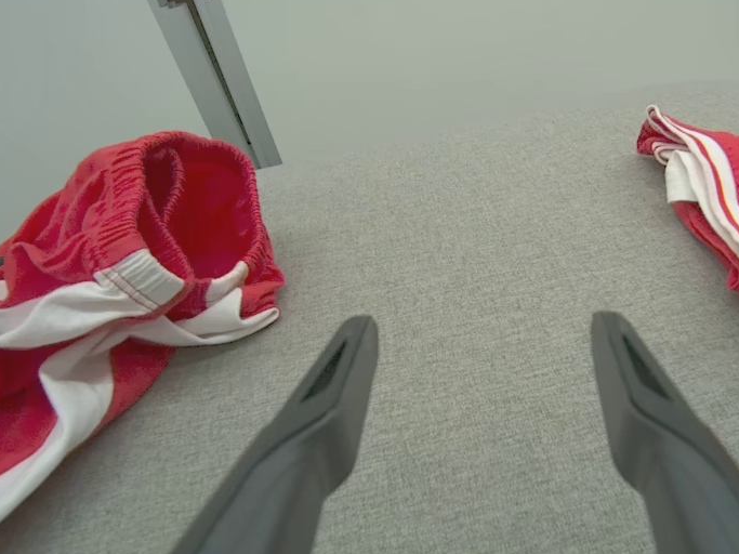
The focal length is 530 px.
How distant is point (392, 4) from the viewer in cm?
66.5

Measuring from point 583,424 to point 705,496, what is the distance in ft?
0.439

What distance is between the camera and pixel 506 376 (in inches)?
8.41

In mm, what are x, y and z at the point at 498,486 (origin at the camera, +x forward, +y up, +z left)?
(180, -73, -44)

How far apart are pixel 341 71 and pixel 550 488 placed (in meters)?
0.642

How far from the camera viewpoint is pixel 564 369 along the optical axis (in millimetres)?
208

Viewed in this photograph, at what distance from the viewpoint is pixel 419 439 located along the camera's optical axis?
203 mm

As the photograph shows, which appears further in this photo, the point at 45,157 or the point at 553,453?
the point at 45,157

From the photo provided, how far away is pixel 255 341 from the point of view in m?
0.267

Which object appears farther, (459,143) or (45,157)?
(45,157)

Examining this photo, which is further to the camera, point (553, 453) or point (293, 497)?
point (553, 453)

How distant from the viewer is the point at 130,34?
0.694 m

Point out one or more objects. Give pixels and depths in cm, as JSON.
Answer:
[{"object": "loose shorts", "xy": [97, 259], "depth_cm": 22.4}]

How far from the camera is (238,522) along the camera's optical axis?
6.7 cm

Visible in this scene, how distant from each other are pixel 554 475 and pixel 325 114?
2.128 feet

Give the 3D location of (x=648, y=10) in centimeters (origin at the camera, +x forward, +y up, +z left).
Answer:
(65.6, 35.2, -36.4)

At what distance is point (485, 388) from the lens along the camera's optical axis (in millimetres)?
212

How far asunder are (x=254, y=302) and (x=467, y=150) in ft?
0.682
